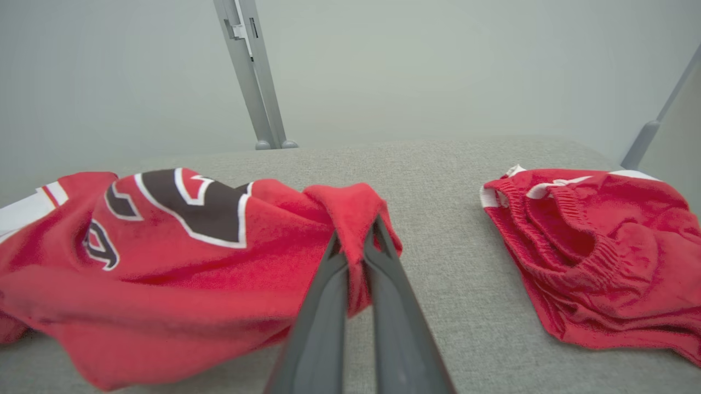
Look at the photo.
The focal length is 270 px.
Question: Point column 216, row 156 — depth? Use a full sentence.
Answer: Relative to the camera, point column 216, row 156 sits at a depth of 0.372 m.

Question: Depth comparison between point column 534, row 249 and point column 127, row 26: which is farther? Use a full sentence.
Answer: Of point column 534, row 249 and point column 127, row 26, the one with the larger depth is point column 127, row 26.

Question: How far away does point column 120, row 370 sit from the point where this was shot? Use a full sentence.
Answer: Point column 120, row 370 lies at roughly 0.121 m from the camera.

Question: Is the distance from the camera to point column 99, row 16 smaller than the distance from the camera to point column 432, row 289? Answer yes or no.
Answer: no

Question: Point column 467, row 91: more than 1 m from the lens or not? Answer yes or no.
Answer: no

